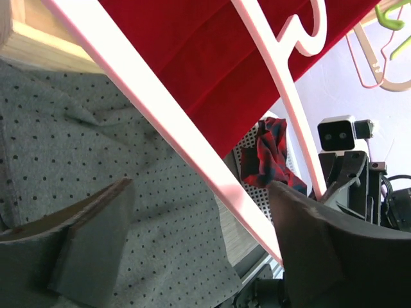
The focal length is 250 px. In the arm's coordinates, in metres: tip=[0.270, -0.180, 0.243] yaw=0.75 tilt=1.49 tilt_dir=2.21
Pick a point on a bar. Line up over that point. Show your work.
Bar: at (160, 122)
Where the gripper would land: (200, 185)
Error right in the picture ~ -0.049 m
Error up in the picture ~ 0.009 m
Picture right, in the arm's axes = (cos(yaw), sin(yaw)) = (cos(0.75), sin(0.75)) = (0.732, 0.682)
Picture up, in the arm's axes = (-sin(yaw), cos(yaw)) = (-0.682, 0.732)
Move = error right * picture right + error up * picture up = -0.049 * (0.732, 0.682) + 0.009 * (-0.682, 0.732) = (-0.042, -0.027) m
Target = tip + move = (0.270, -0.180) + (-0.042, -0.027) = (0.228, -0.207) m
Distance to move = sqrt((-0.042)**2 + (-0.027)**2) = 0.050 m
Already lined up (within 0.02 m)? 0.050 >= 0.02, so no
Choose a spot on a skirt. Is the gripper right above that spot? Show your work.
Skirt: at (96, 141)
Where the gripper would land: (200, 185)
Error right in the picture ~ 0.024 m (measured parallel to the ground, though from here the point appears left of the landing spot)
Error up in the picture ~ 0.132 m
Picture right, in the arm's axes = (cos(yaw), sin(yaw)) = (cos(0.75), sin(0.75)) = (0.732, 0.682)
Picture up, in the arm's axes = (-sin(yaw), cos(yaw)) = (-0.682, 0.732)
Move = error right * picture right + error up * picture up = 0.024 * (0.732, 0.682) + 0.132 * (-0.682, 0.732) = (-0.072, 0.113) m
Target = tip + move = (0.270, -0.180) + (-0.072, 0.113) = (0.198, -0.067) m
Distance to move = sqrt((-0.072)**2 + 0.113**2) = 0.134 m
Lined up (within 0.02 m)? 0.134 >= 0.02, so no
